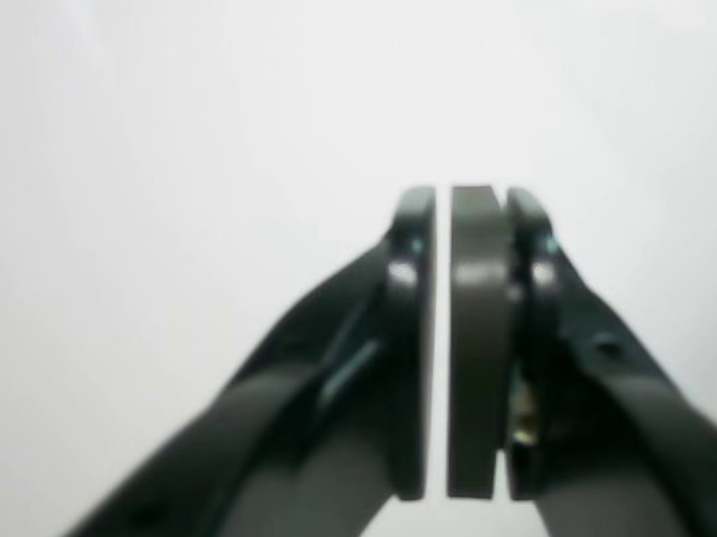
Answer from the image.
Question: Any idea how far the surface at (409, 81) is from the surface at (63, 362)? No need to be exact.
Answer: It's about 0.36 m.

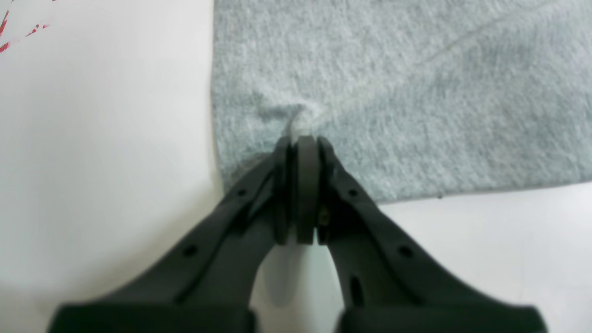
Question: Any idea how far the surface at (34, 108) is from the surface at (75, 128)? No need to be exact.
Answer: It's about 0.04 m.

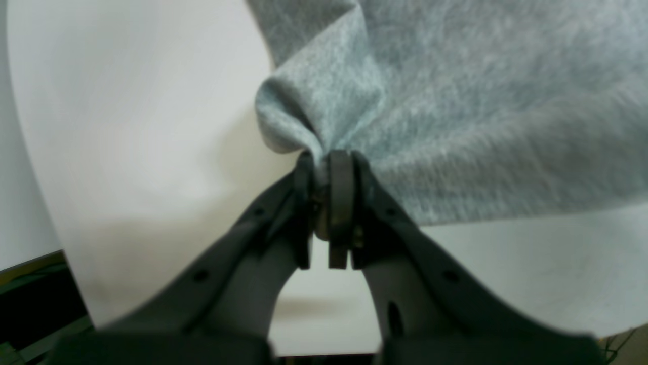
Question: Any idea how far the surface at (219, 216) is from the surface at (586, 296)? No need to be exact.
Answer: It's about 0.22 m.

